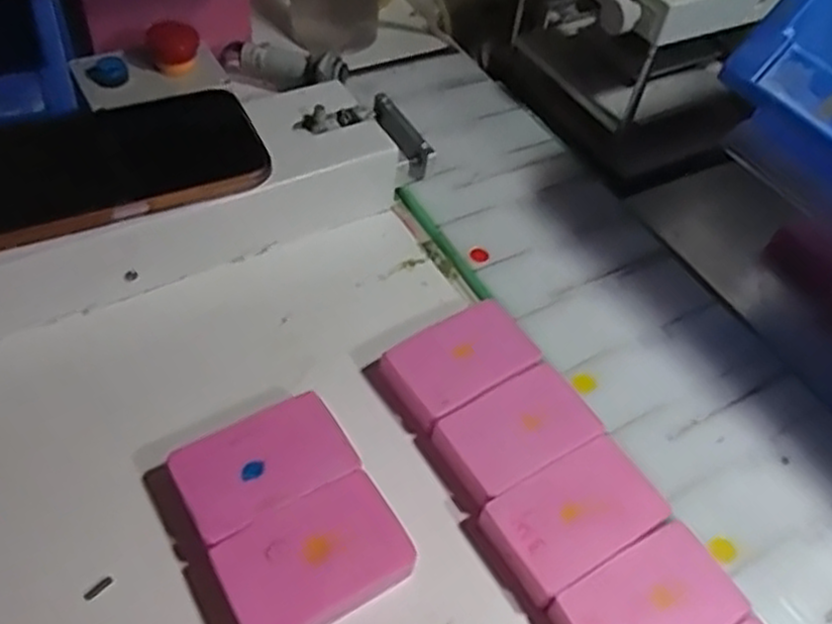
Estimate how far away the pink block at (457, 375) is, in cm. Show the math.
Opposite edges: (390, 403), (514, 320)
Actual size ~ 7.2 cm
Apparent size = sqrt((514 - 390)**2 + (403 - 320)**2) = 149 px
Focal length ~ 760 px
Depth = focal length * actual size / apparent size = 760 * 7.2 / 149 = 36.7 cm
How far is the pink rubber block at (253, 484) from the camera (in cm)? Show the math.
Opposite edges: (160, 516), (337, 422)
Actual size ~ 8.4 cm
Apparent size = sqrt((337 - 160)**2 + (516 - 422)**2) = 200 px
Depth = focal length * actual size / apparent size = 760 * 8.4 / 200 = 31.9 cm
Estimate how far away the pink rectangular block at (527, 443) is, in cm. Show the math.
Opposite edges: (450, 469), (577, 393)
Actual size ~ 6.7 cm
Apparent size = sqrt((577 - 450)**2 + (469 - 393)**2) = 148 px
Depth = focal length * actual size / apparent size = 760 * 6.7 / 148 = 34.4 cm
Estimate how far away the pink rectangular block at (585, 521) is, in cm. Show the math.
Opposite edges: (505, 563), (637, 469)
Actual size ~ 6.8 cm
Apparent size = sqrt((637 - 505)**2 + (563 - 469)**2) = 162 px
Depth = focal length * actual size / apparent size = 760 * 6.8 / 162 = 31.9 cm
